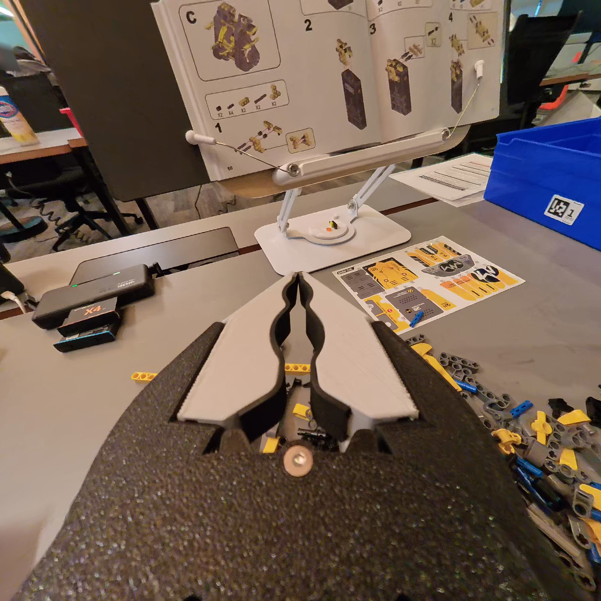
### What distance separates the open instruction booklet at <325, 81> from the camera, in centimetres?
Around 22.7 cm.

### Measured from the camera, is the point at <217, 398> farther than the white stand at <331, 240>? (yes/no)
no

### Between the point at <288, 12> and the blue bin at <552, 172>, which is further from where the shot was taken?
My answer is the blue bin at <552, 172>.

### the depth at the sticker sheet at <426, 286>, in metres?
Somewhere near 0.311 m.

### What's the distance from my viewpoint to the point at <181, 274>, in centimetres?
It's roughly 37.3 cm from the lens.

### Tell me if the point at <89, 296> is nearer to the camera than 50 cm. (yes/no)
yes

